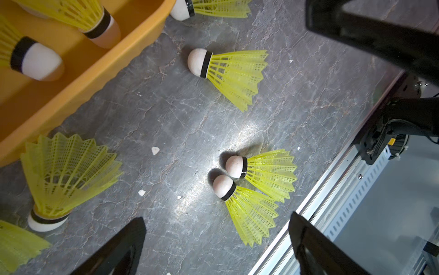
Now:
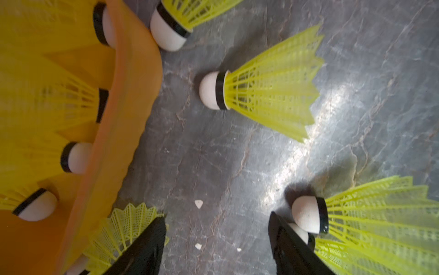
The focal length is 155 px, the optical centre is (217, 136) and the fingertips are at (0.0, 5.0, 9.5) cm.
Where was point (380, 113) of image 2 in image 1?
[277, 117]
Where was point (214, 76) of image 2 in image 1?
[204, 51]
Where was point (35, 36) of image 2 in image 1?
out of view
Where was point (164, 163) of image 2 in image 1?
[133, 104]
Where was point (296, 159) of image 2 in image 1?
[234, 131]
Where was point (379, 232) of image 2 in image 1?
[268, 178]
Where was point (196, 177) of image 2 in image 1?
[160, 126]
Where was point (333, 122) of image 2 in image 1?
[257, 114]
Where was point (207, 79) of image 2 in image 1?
[198, 50]
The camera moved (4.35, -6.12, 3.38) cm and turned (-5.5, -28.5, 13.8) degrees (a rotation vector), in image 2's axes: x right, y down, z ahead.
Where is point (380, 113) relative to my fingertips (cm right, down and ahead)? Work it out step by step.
In image 1: (277, 117)
Lens distortion: small
With the camera's turn undone = (277, 117) rotated by (5.5, 28.5, -13.8) degrees = (389, 57)
Parallax in y = 57 - 113 = -56 px
Pixels from centre = 57 - 136 = -79 px
Depth = (focal length × move down - pixels from centre × move ahead) / parallax = (155 × (-6.12) - (-79) × 3.38) / (-56) = (-948.6 - (-267.02)) / (-56) = -681.58 / (-56) = 12.2 cm
Right of the camera ≈ 13.0 cm
Down from the camera ≈ -1.7 cm
From the fingertips = (right, down, depth) - fingertips = (13.0, -1.7, 12.2) - (0.0, 5.0, 9.5) = (13.0, -6.7, 2.7) cm
If I closed now, would that point be between the fingertips? no
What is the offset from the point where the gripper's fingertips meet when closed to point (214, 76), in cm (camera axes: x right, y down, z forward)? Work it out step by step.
In image 1: (204, 51)
Lens distortion: small
With the camera's turn undone = (204, 51) rotated by (5.5, 28.5, -13.8) degrees = (260, 22)
Parallax in y = 22 - 76 = -54 px
Pixels from centre = 22 - 136 = -114 px
Depth = (focal length × move down - pixels from centre × move ahead) / parallax = (155 × (-6.12) - (-114) × 3.38) / (-54) = (-948.6 - (-385.32)) / (-54) = -563.28 / (-54) = 10.4 cm
Right of the camera ≈ -0.2 cm
Down from the camera ≈ -3.8 cm
From the fingertips = (right, down, depth) - fingertips = (-0.2, -3.8, 10.4) - (0.0, 5.0, 9.5) = (-0.2, -8.8, 0.9) cm
If I closed now, would that point be between the fingertips? no
